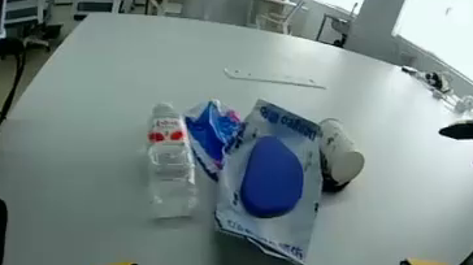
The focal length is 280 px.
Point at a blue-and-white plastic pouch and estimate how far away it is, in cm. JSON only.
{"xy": [282, 235], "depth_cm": 28.7}
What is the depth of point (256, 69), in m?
0.722
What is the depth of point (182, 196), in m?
0.273
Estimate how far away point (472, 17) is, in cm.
187.5
